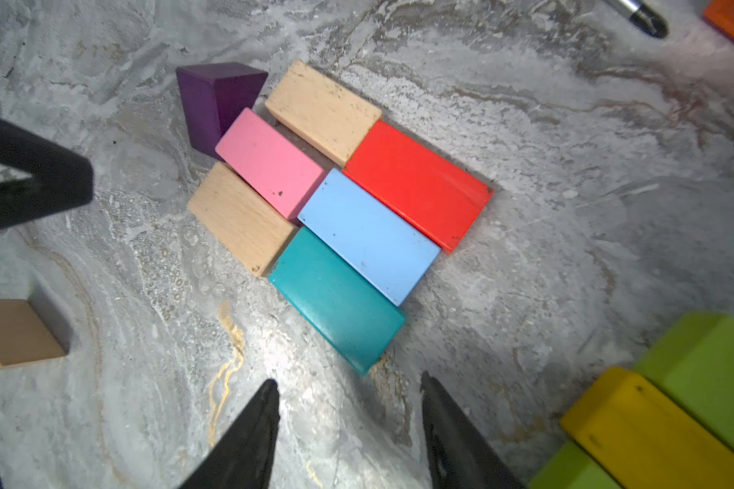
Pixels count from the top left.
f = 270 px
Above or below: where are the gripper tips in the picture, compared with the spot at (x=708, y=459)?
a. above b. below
a

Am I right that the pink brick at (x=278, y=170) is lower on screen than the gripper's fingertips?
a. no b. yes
a

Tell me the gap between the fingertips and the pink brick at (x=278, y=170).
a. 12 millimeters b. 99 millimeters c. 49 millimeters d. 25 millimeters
b

